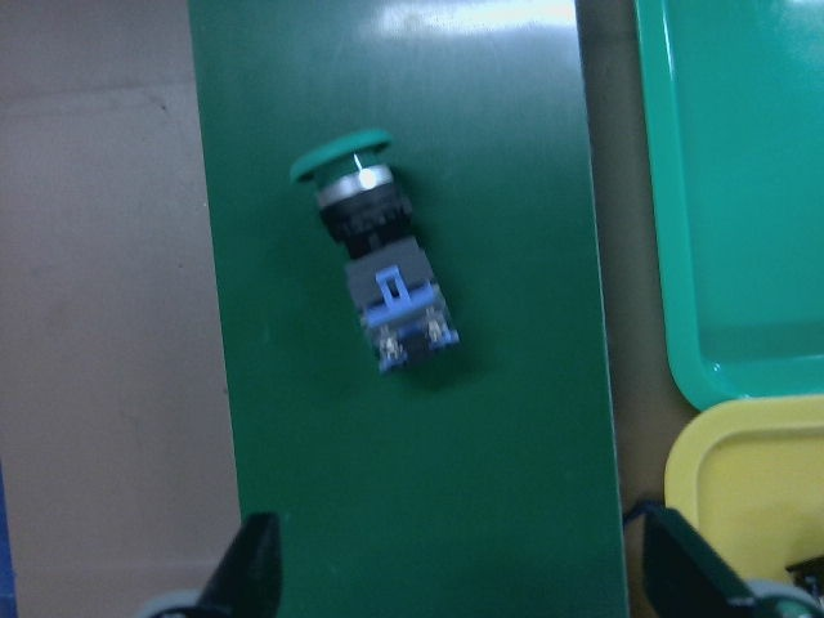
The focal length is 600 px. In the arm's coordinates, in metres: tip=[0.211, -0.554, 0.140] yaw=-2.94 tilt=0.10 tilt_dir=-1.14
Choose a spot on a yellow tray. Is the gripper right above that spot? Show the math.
Yellow tray: at (744, 466)
Going straight down, the gripper lands at: (450, 460)
Gap right in the image ≈ 0.150 m
Gap up in the image ≈ -0.021 m
Image right, in the arm's axes = (cos(yaw), sin(yaw)) = (cos(-2.94), sin(-2.94)) = (-0.980, -0.200)
Image up, in the arm's axes = (-sin(yaw), cos(yaw)) = (0.200, -0.980)
Move = gap right · image right + gap up · image up = 0.150 · (-0.980, -0.200) + (-0.021) · (0.200, -0.980) = (-0.151, -0.009) m
Goal = tip + move = (0.211, -0.554) + (-0.151, -0.009) = (0.060, -0.563) m
Length of the move = √((-0.151)² + (-0.009)²) = 0.151 m
Lined up (within 0.02 m)? 0.151 ≥ 0.02, so no
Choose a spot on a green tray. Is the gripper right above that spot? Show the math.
Green tray: at (734, 67)
Going straight down, the gripper lands at: (450, 460)
Gap right in the image ≈ 0.143 m
Gap up in the image ≈ 0.175 m
Image right, in the arm's axes = (cos(yaw), sin(yaw)) = (cos(-2.94), sin(-2.94)) = (-0.980, -0.200)
Image up, in the arm's axes = (-sin(yaw), cos(yaw)) = (0.200, -0.980)
Move = gap right · image right + gap up · image up = 0.143 · (-0.980, -0.200) + 0.175 · (0.200, -0.980) = (-0.105, -0.200) m
Goal = tip + move = (0.211, -0.554) + (-0.105, -0.200) = (0.106, -0.754) m
Length of the move = √((-0.105)² + (-0.200)²) = 0.226 m
Lined up (within 0.02 m)? 0.226 ≥ 0.02, so no
